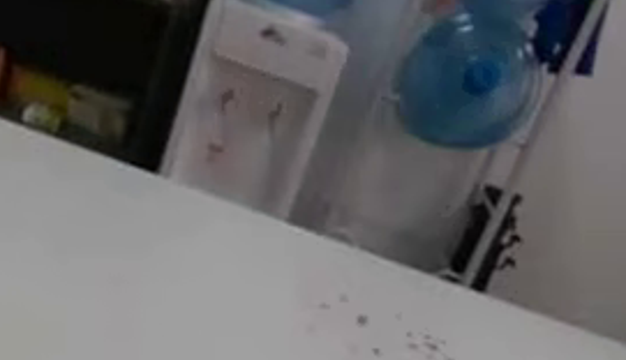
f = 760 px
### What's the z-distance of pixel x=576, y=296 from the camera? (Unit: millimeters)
Somewhere near 2114 mm.

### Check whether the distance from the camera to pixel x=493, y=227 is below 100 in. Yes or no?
yes

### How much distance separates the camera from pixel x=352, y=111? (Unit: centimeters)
Its depth is about 197 cm.

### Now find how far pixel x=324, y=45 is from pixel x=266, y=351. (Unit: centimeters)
115 cm

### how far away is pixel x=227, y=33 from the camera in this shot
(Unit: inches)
Pixel x=227, y=33 sits about 61 in away.

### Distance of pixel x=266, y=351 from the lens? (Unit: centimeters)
Maybe 47 cm.

